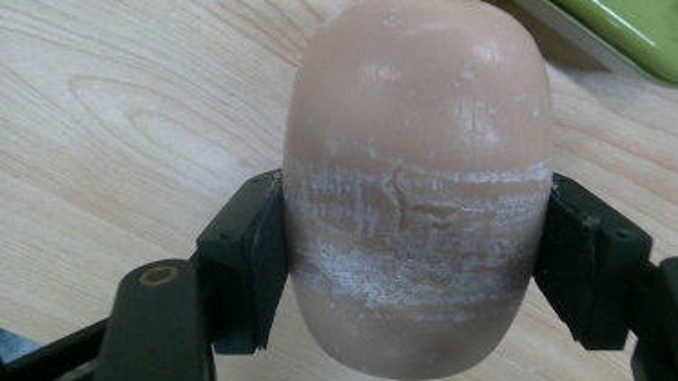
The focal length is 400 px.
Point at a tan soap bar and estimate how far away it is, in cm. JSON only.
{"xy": [417, 158], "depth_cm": 6.8}
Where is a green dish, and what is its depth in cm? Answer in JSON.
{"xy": [677, 17], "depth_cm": 11.7}
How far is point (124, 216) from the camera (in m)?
0.154
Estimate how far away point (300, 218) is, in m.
0.080
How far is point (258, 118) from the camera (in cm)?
13.8
